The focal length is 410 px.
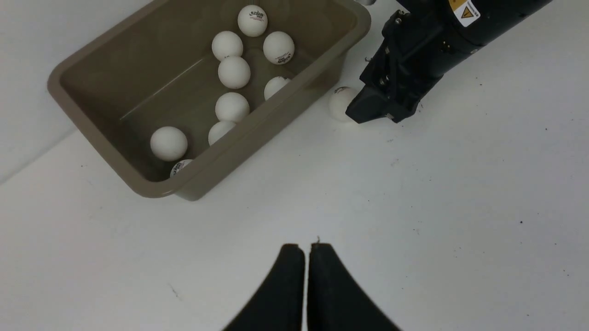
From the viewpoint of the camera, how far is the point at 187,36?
1.756ft

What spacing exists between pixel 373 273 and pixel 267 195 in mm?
140

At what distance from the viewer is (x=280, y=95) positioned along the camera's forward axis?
0.401 m

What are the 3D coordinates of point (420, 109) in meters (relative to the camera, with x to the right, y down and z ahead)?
(0.147, -0.072, 0.492)

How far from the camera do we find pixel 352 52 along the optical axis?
1.801 feet

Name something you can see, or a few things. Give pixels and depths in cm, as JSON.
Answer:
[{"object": "ball", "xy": [339, 103], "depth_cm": 46.2}]

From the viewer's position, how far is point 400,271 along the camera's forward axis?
399 mm

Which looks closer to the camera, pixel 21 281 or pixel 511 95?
pixel 21 281

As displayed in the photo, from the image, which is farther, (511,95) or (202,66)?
(202,66)

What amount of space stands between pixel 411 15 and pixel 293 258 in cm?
29.4

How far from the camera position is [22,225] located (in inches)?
18.67

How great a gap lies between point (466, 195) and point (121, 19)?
0.438 metres

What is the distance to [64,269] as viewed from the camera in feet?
1.442

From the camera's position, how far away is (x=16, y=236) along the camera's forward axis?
1.533 feet

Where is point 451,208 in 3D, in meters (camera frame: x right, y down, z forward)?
(0.158, 0.039, 0.426)

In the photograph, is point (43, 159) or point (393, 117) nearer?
point (393, 117)

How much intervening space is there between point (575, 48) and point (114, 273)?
59.7 cm

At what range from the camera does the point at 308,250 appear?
0.354 feet
